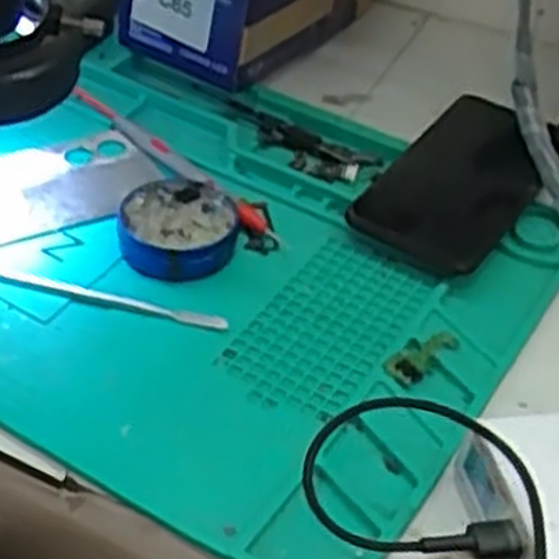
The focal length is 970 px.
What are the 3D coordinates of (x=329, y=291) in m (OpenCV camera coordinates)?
(0.024, 0.007, 0.502)

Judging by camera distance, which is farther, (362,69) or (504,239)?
(362,69)

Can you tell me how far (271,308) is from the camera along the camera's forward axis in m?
0.488

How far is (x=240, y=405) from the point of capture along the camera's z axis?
1.454ft

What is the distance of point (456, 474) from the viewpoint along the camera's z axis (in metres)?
0.421

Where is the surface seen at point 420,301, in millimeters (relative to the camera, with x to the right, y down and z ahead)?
(69, 12, 502)

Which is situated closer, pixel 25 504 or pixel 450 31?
pixel 25 504

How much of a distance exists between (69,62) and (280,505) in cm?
22.3

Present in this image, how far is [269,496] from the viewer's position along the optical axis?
39.7cm

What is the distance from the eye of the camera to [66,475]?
0.403 m

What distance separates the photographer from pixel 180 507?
388mm

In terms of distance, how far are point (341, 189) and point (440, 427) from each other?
18.6cm

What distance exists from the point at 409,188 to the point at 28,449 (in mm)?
339

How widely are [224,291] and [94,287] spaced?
66 mm

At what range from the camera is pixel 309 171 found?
585 millimetres

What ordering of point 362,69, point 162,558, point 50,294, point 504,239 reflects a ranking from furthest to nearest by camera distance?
point 362,69, point 504,239, point 50,294, point 162,558

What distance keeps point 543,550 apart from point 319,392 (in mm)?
128

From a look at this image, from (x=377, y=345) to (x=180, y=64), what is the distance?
0.255 metres

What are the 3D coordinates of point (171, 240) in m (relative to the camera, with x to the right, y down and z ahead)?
(-0.057, -0.020, 0.509)

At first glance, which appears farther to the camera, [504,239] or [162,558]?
[504,239]

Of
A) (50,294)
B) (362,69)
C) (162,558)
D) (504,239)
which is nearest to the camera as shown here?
(162,558)

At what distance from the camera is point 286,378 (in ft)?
1.494

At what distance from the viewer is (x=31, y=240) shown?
506mm
